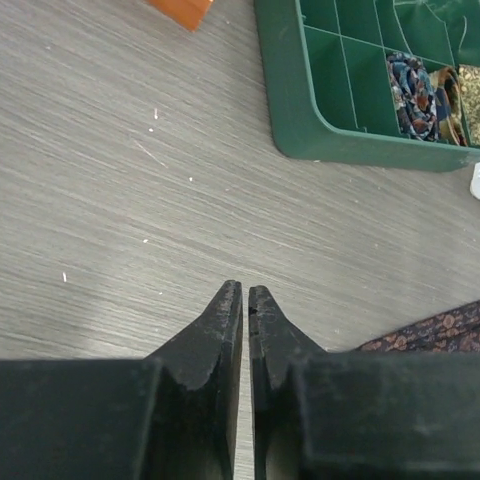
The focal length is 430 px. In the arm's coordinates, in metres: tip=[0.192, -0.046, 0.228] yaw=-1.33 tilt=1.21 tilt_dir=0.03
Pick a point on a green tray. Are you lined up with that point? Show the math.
Green tray: at (329, 39)
Spot straight below the gripper: (111, 333)
Error right in the image ~ 0.170 m
Error up in the image ~ 0.289 m
Image right, in the arm's axes = (cos(yaw), sin(yaw)) = (cos(-1.33), sin(-1.33)) = (0.238, -0.971)
Image up, in the arm's axes = (-sin(yaw), cos(yaw)) = (0.971, 0.238)
Move = error right * image right + error up * image up = 0.170 * (0.238, -0.971) + 0.289 * (0.971, 0.238) = (0.321, -0.096) m
New position = tip + move = (0.192, -0.046) + (0.321, -0.096) = (0.513, -0.142) m
Length of the move = sqrt(0.321**2 + (-0.096)**2) = 0.335 m
Lined up (within 0.02 m)? 0.335 >= 0.02, so no
